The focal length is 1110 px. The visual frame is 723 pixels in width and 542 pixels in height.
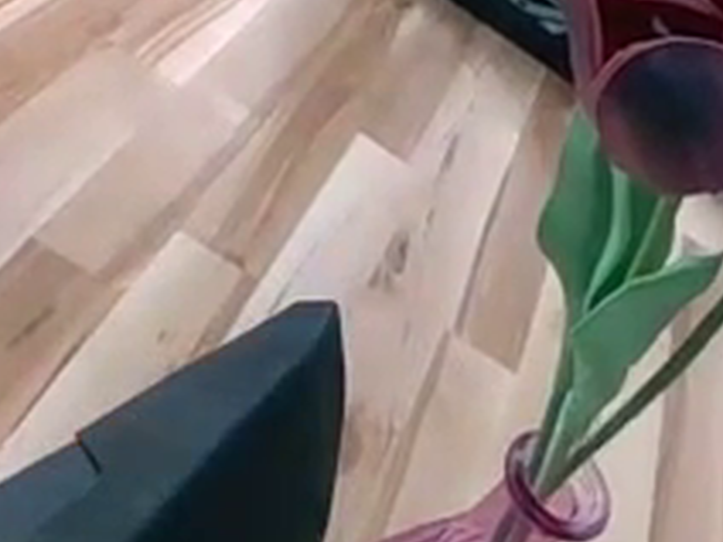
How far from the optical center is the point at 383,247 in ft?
1.933

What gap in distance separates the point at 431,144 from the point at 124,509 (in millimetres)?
612

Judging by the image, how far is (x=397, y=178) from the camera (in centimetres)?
63.2

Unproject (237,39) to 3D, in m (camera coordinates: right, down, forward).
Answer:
(-0.070, -0.134, 0.642)

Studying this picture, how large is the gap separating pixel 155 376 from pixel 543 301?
244 mm

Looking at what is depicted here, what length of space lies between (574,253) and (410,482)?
244mm

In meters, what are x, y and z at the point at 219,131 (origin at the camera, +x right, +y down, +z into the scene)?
(-0.071, -0.073, 0.582)

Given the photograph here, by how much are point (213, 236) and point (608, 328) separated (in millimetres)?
299

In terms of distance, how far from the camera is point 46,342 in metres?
0.453

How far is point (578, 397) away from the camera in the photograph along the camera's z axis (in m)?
0.280

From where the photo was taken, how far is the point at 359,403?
20.12 inches

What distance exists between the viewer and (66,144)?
20.65 inches

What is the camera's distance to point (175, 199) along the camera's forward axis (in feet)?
1.760

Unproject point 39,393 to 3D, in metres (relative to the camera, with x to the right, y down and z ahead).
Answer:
(-0.117, 0.044, 0.438)

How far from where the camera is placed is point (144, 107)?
56.6 centimetres

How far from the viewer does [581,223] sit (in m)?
0.270
